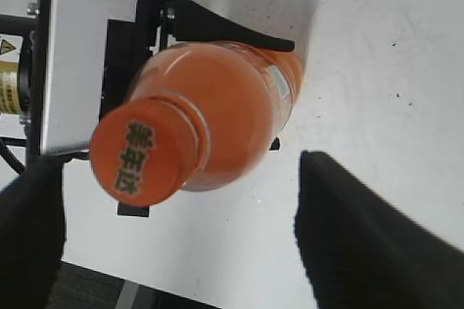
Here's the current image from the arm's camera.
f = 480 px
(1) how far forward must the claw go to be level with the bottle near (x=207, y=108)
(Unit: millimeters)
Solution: Approximately 42mm.
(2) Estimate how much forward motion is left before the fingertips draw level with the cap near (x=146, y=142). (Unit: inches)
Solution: Approximately 0.6in.
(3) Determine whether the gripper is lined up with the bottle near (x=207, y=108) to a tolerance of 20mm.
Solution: Yes.
